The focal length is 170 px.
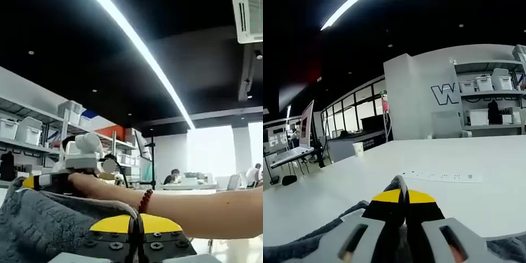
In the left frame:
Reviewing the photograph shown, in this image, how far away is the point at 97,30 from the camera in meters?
2.207

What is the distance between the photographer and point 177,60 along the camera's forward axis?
9.737ft

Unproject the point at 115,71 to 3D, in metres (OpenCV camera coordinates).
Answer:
(-0.325, -1.193, 3.184)

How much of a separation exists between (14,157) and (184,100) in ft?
13.807

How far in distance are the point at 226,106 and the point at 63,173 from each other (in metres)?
5.246

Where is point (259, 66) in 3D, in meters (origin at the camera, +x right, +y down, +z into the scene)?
(2.698, -1.426, 2.617)

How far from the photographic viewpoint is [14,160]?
2.375 metres

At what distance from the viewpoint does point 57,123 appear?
2.987 m

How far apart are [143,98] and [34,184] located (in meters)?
4.085

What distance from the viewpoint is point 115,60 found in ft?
9.507

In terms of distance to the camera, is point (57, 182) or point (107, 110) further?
point (107, 110)

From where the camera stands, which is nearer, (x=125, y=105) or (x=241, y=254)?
(x=241, y=254)

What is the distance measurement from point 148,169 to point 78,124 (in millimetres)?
1645

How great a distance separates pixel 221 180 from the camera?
15.260 feet

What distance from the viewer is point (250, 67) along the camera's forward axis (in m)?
2.662

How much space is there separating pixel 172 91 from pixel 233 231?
329.2 cm

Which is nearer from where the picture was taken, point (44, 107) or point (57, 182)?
point (57, 182)

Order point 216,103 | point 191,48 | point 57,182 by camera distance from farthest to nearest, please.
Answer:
point 216,103 → point 191,48 → point 57,182

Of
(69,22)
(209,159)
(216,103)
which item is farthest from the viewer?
(209,159)

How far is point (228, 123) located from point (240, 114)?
604 millimetres

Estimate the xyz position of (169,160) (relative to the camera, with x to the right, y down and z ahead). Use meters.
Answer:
(1.340, 1.023, 5.807)

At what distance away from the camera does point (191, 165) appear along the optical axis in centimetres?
549.6

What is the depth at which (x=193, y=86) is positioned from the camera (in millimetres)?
3769
